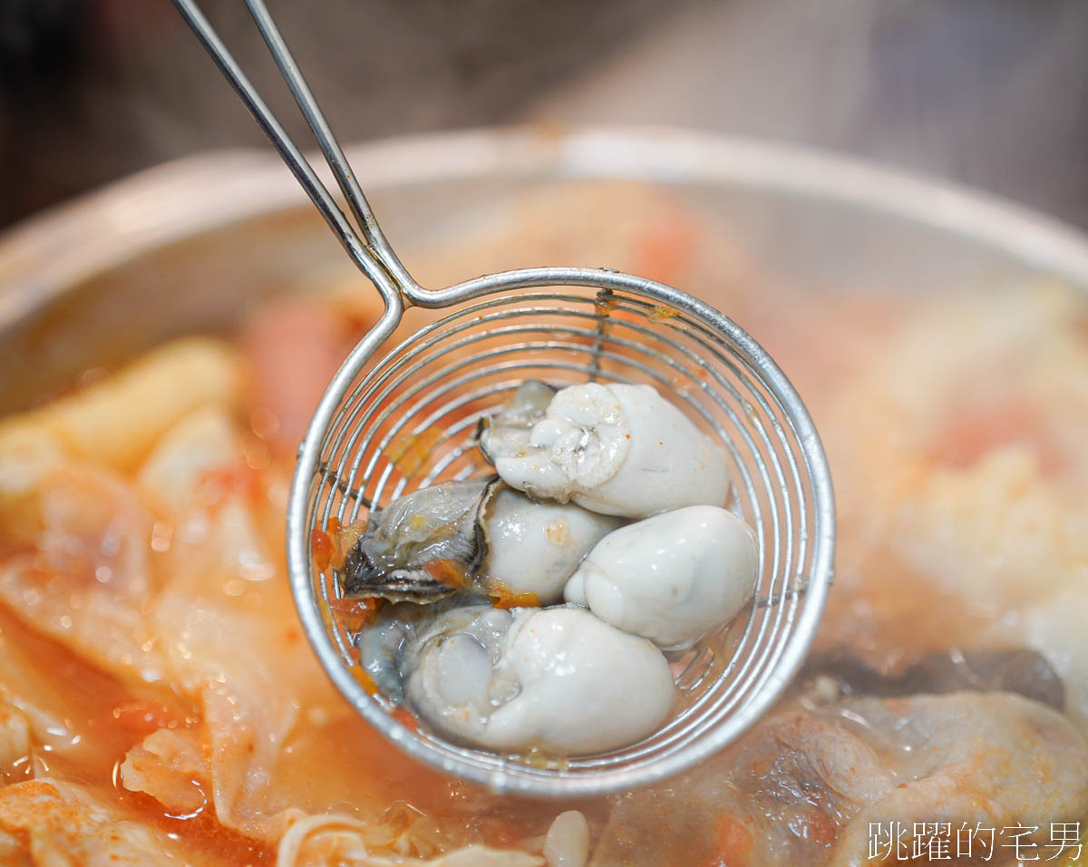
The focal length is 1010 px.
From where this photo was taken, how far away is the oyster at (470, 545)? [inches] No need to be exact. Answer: 6
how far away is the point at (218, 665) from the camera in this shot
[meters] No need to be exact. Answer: 0.18
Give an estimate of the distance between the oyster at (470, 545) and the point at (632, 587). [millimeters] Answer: 24
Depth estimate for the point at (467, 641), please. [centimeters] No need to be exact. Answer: 14
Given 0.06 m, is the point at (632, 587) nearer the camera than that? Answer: no
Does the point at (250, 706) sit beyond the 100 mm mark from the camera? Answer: yes
